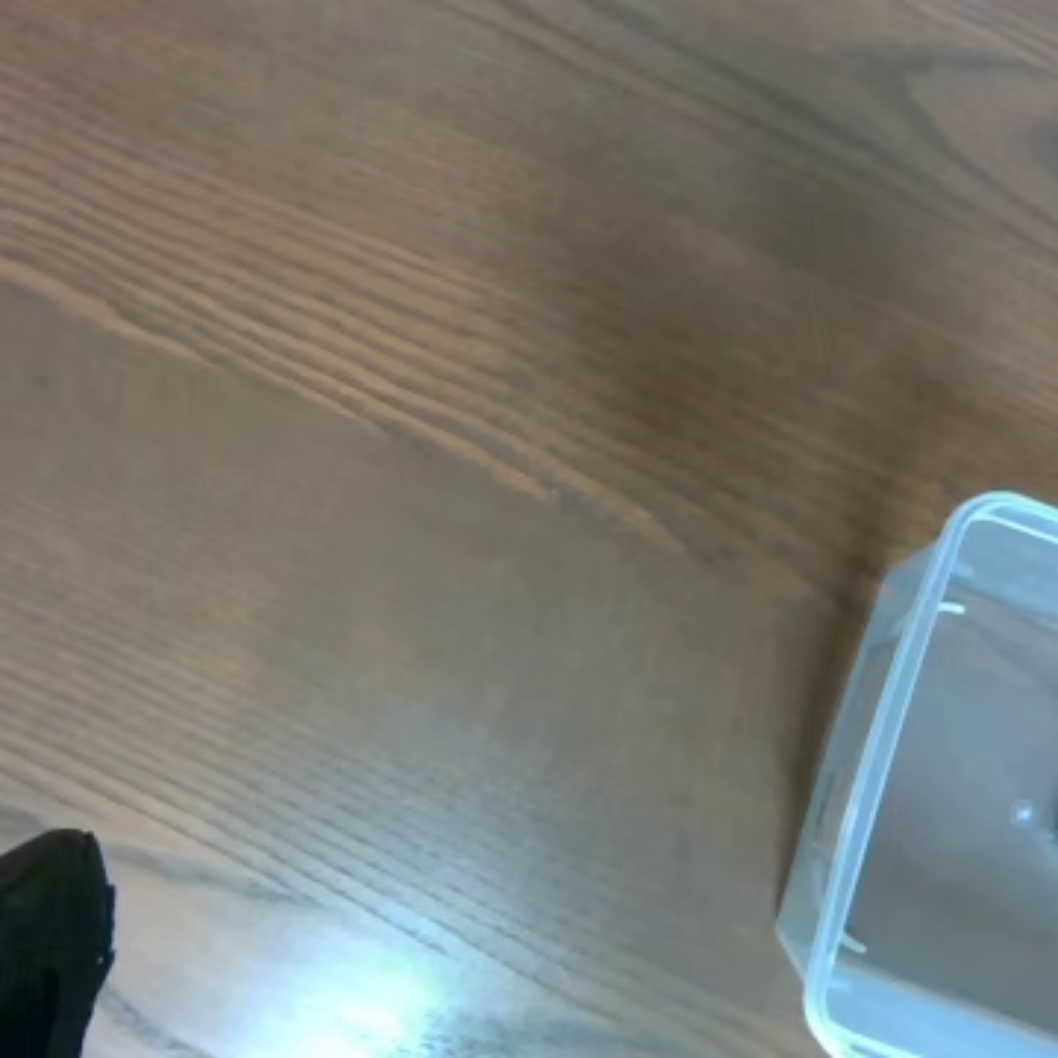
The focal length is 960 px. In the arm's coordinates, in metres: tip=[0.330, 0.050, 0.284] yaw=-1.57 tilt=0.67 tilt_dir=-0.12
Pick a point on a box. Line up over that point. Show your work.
Box: at (1050, 630)
Where the gripper would land: (558, 763)
Offset right in the picture ≈ 0.207 m
Offset up in the picture ≈ 0.055 m
Picture right, in the arm's axes = (cos(yaw), sin(yaw)) = (cos(-1.57), sin(-1.57)) = (0.001, -1.000)
Picture up, in the arm's axes = (-sin(yaw), cos(yaw)) = (1.000, 0.001)
Move = offset right · picture right + offset up · picture up = 0.207 · (0.001, -1.000) + 0.055 · (1.000, 0.001) = (0.055, -0.207) m
Goal = tip + move = (0.330, 0.050) + (0.055, -0.207) = (0.385, -0.157) m
Length of the move = √(0.055² + (-0.207)²) = 0.214 m
Lined up to begin with (within 0.02 m)? 0.214 ≥ 0.02, so no
